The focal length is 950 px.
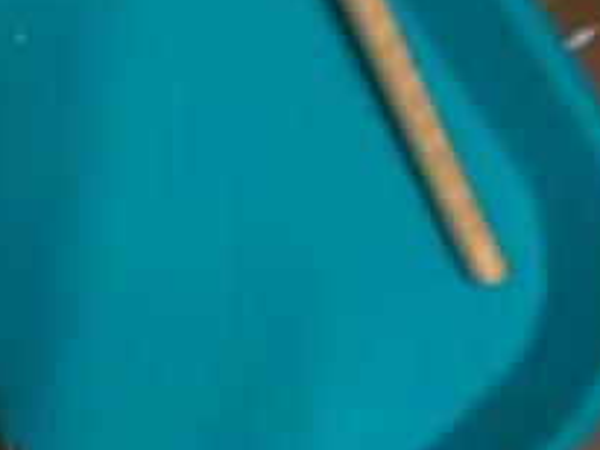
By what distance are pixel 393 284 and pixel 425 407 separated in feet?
0.098

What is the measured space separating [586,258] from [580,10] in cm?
5.5

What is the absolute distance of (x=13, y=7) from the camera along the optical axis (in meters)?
0.179

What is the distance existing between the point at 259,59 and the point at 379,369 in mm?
73

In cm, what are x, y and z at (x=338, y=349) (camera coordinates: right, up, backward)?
(0.8, -2.7, -21.5)

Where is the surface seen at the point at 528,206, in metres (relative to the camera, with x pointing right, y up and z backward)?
(0.049, 0.004, -0.231)

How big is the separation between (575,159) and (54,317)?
0.117m

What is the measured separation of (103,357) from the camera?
0.194 metres

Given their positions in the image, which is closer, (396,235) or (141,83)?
(141,83)

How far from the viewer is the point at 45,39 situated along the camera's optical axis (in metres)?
0.183

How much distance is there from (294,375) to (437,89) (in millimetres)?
70

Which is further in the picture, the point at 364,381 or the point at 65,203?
the point at 364,381

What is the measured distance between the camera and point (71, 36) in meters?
0.185

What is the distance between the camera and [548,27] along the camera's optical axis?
21.1 centimetres

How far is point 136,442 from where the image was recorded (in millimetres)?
198

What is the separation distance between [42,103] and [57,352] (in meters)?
0.051

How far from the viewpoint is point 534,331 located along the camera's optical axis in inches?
9.20

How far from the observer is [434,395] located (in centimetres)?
22.5

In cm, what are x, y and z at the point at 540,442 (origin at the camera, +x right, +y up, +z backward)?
(5.1, -4.8, -22.2)

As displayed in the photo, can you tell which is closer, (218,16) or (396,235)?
(218,16)

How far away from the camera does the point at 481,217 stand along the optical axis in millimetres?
220
